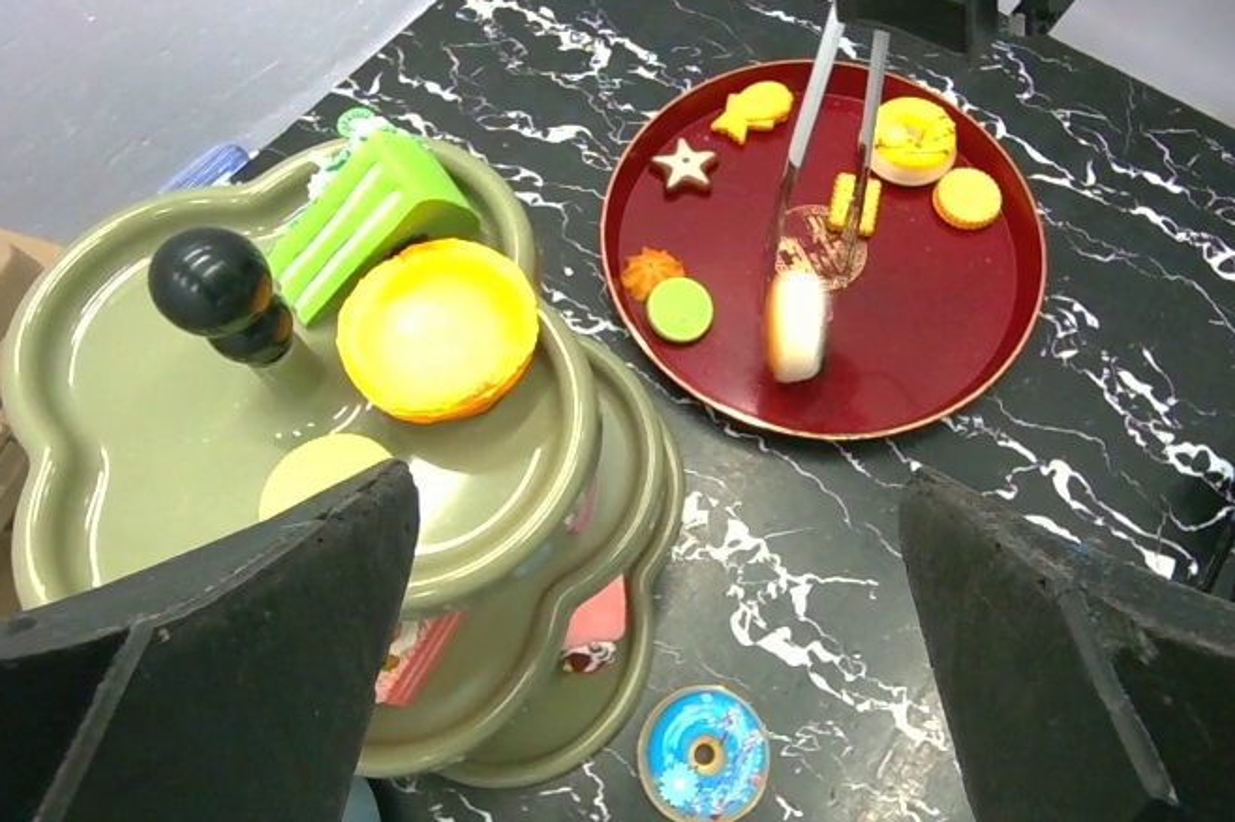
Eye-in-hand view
Q1. To keep the black handle at (211,282) from colliding with the blue donut at (702,738), which sideways direction in the image should it not be moved, left or right?
A1. right

Q2. Suppose the image were accidentally flipped horizontally. Would the black handle at (211,282) then show up to the right or left of the blue donut at (702,738)?
A2. right

Q3. A robot must accept the correct claim about distance to the camera. Which does it accept: the black handle at (211,282) is nearer or the blue donut at (702,738) is nearer?
A3. the black handle is nearer

Q4. With only the camera's flash as light, would the black handle at (211,282) receive more flash light than the blue donut at (702,738)?
A4. yes

